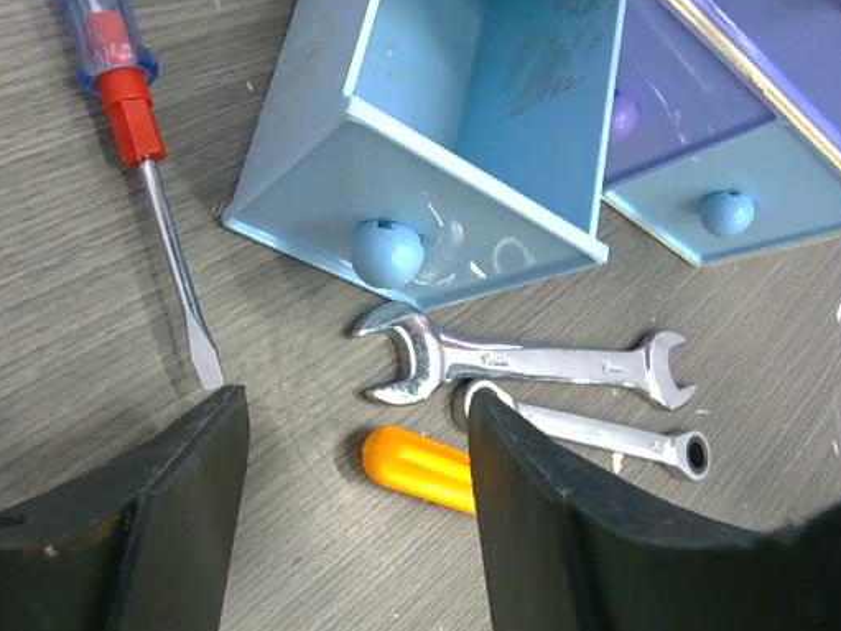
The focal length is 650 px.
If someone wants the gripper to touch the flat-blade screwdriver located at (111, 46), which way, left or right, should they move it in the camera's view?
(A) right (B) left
B

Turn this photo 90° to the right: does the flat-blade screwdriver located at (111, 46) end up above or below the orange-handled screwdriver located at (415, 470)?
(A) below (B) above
B

